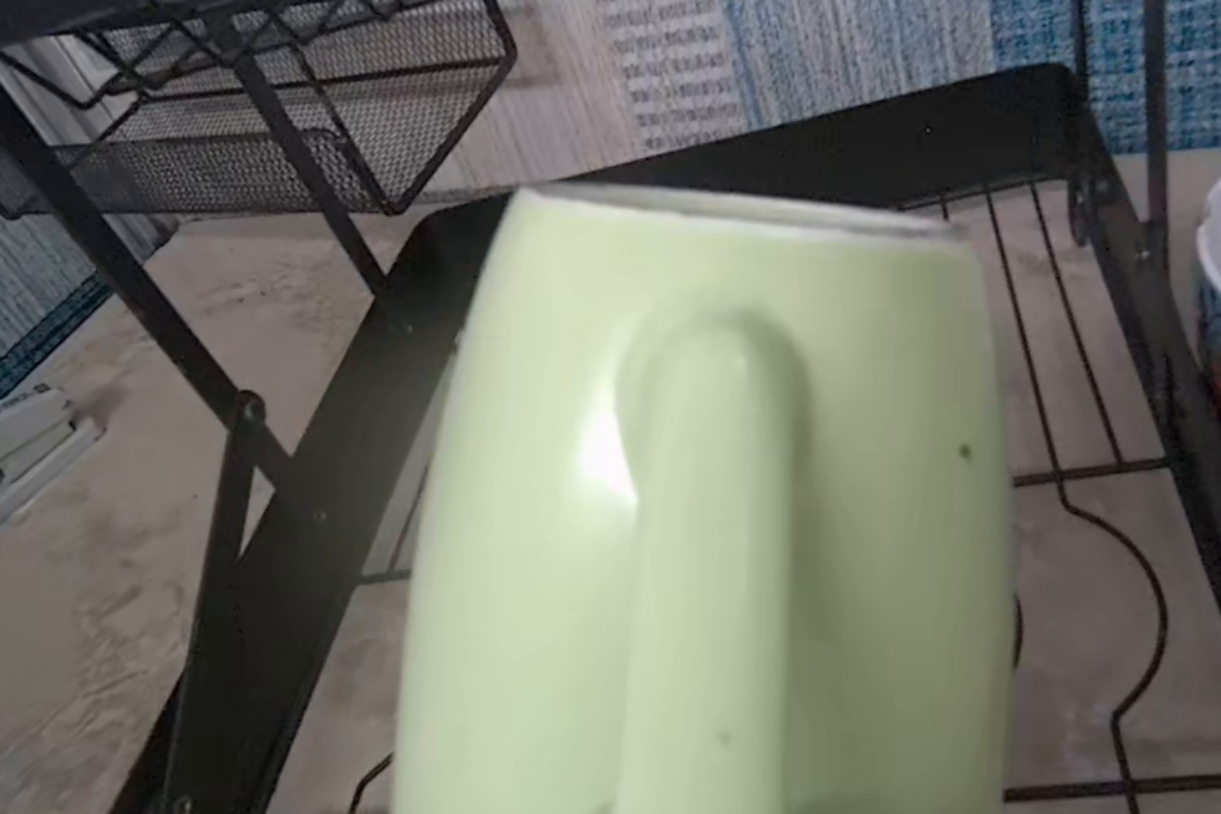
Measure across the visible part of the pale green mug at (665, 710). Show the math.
True size ≈ 7.4 cm
Endpoints: (402, 689), (1003, 738)
Size in the image = √((1003 - 402)² + (738 - 689)²) = 603 px
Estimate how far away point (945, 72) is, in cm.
48.2
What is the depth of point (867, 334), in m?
0.11
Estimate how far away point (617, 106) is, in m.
0.56
